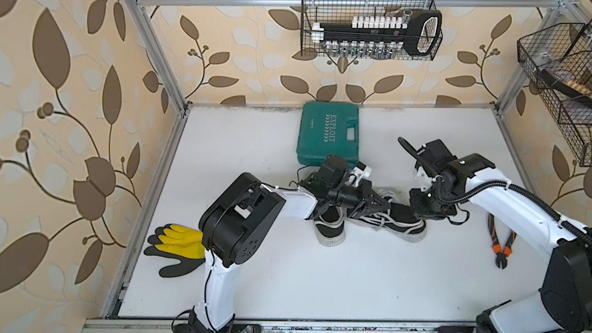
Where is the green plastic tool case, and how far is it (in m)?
(328, 129), 1.092 m
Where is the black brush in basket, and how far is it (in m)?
(566, 82), 0.765 m
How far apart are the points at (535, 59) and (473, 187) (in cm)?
52.0
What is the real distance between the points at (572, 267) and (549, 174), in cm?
71.8
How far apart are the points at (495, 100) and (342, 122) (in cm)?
60.5
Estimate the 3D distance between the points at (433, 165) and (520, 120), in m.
0.676
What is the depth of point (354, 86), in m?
1.215
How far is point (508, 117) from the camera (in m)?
1.255
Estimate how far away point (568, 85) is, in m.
0.761
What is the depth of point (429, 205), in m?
0.744
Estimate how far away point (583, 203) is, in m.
0.892
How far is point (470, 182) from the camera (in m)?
0.588
